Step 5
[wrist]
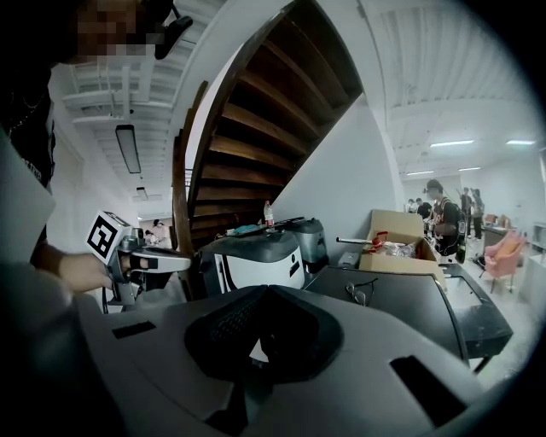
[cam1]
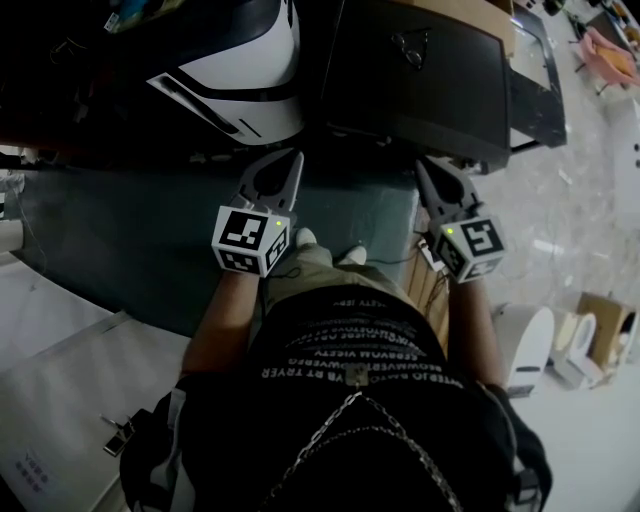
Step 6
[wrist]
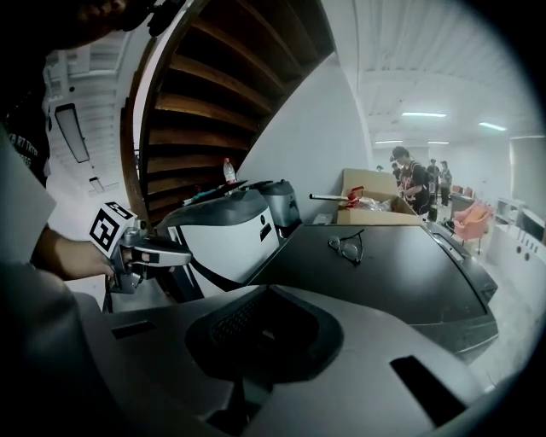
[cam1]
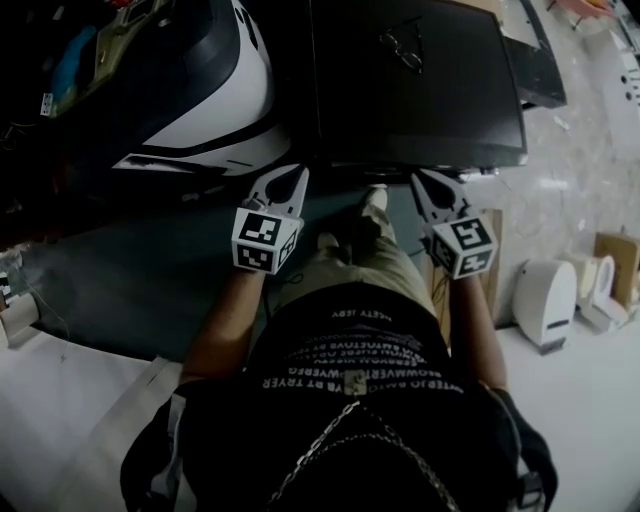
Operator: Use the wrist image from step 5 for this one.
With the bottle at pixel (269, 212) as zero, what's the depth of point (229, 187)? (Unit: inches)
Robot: approx. 21.2 in
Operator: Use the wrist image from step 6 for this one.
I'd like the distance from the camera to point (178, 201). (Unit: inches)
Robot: approx. 56.8 in
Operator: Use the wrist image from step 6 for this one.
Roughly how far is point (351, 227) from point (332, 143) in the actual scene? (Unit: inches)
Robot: approx. 45.3 in
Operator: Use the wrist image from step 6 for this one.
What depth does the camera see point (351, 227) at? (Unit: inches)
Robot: approx. 20.6 in
